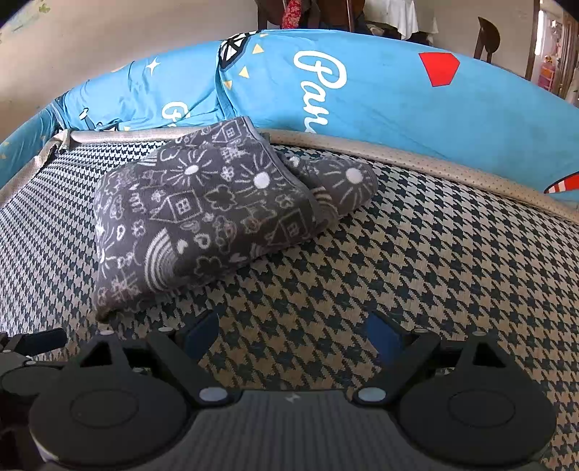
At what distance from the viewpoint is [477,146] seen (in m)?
0.294

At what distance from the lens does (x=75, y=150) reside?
529 mm

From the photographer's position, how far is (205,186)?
0.820 ft

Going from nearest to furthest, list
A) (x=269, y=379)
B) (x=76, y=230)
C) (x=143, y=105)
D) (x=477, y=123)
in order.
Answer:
(x=269, y=379) → (x=477, y=123) → (x=76, y=230) → (x=143, y=105)

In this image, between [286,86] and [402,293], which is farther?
[286,86]

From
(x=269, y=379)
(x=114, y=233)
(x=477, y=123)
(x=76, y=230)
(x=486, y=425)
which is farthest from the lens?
(x=76, y=230)

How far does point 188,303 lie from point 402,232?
224 mm

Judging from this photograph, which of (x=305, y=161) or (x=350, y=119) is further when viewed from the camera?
(x=350, y=119)

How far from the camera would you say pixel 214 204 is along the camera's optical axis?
0.763 feet

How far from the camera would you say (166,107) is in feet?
1.460

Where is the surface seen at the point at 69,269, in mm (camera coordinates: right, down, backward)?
(-307, 25, -279)

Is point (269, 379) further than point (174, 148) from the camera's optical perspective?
No

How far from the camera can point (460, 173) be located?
307 mm

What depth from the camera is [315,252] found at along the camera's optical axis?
0.851ft

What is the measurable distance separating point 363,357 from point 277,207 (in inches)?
5.52

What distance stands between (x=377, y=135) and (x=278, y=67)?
0.183 meters

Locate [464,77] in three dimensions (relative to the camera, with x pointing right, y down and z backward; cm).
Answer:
(23.4, -23.6, -25.2)

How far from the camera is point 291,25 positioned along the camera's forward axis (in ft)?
3.389

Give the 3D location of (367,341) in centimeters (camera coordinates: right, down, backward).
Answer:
(6.1, 7.3, -20.4)

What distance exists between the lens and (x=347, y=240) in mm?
264

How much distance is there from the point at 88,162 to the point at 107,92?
19.3 cm

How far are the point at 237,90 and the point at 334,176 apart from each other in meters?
0.268

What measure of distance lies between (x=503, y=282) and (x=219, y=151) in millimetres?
322
